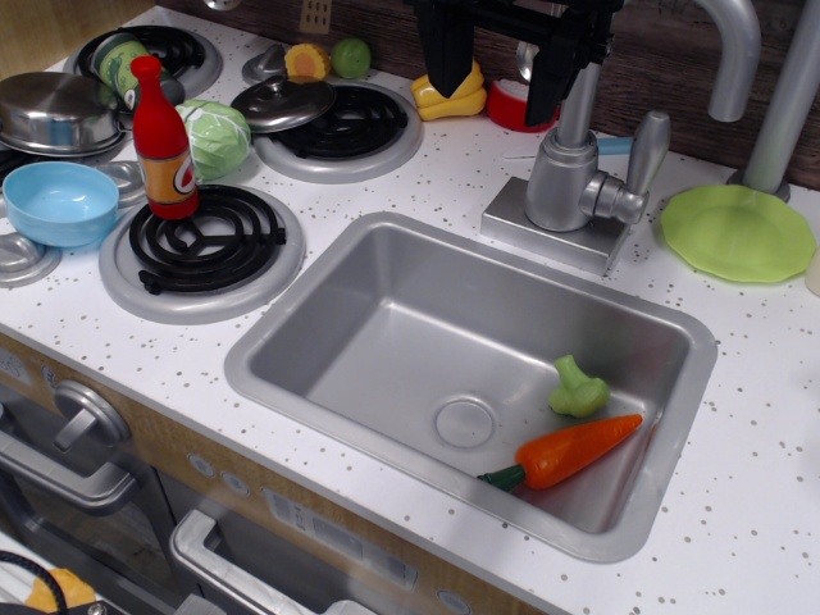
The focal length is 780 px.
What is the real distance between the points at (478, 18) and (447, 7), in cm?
1.5
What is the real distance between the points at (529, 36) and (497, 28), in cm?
1.6
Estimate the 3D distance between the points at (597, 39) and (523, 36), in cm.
3.4
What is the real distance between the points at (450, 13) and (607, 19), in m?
0.072
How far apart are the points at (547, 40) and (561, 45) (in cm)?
0.7
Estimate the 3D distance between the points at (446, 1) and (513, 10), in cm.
3.1
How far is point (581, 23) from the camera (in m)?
0.331
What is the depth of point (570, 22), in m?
0.331
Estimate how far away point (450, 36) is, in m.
0.371
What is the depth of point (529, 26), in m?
0.344
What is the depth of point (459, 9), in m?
0.358
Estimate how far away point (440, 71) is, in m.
0.379
